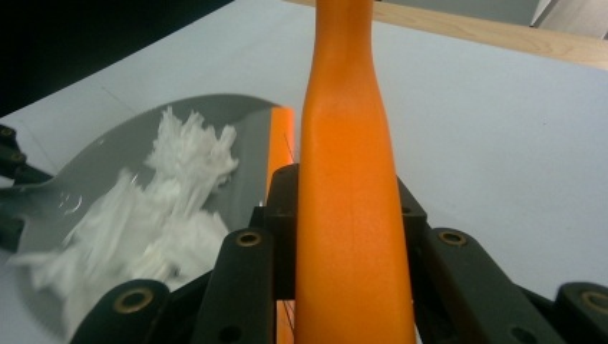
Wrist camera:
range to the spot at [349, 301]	6.4 centimeters
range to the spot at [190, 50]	42.1 centimeters
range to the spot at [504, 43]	36.5 centimeters
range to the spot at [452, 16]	42.6 centimeters
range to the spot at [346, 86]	8.9 centimeters
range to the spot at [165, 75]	38.7 centimeters
